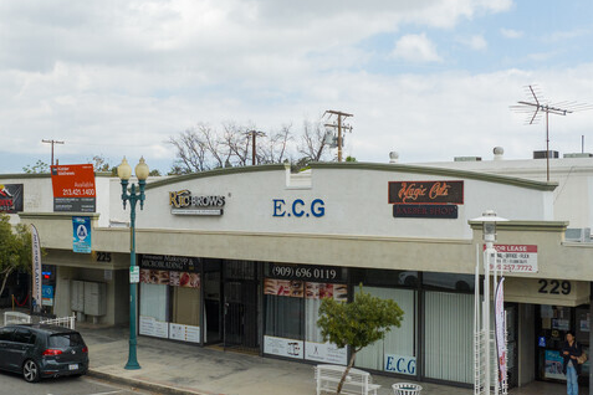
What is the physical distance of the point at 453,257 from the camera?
56.9 ft

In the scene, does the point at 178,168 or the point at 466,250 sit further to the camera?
the point at 178,168

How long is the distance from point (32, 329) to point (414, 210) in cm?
1050

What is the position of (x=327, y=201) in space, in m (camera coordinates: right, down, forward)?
(0.84, 0.14, 20.48)

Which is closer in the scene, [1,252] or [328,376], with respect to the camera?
[328,376]

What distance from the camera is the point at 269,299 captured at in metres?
21.6

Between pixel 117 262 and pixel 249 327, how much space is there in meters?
6.00

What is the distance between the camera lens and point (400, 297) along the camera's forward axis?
755 inches

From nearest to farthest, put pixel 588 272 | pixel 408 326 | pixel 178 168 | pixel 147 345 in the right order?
1. pixel 588 272
2. pixel 408 326
3. pixel 147 345
4. pixel 178 168

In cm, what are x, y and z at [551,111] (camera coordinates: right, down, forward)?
(958, -321, 2880)

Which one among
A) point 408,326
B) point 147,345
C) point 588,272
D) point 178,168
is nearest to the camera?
point 588,272

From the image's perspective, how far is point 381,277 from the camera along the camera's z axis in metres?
19.5

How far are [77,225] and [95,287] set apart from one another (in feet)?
11.0

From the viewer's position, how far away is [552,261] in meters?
16.2

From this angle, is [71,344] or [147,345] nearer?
[71,344]

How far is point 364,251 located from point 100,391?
754 centimetres

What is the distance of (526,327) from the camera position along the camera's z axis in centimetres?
1918

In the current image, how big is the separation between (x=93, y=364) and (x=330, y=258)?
24.3 ft

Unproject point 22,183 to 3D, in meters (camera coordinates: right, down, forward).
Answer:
(-11.94, -0.64, 30.86)

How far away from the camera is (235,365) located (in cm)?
2039

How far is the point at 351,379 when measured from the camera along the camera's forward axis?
56.6ft

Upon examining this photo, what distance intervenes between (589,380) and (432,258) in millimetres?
4481

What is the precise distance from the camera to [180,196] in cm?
2340
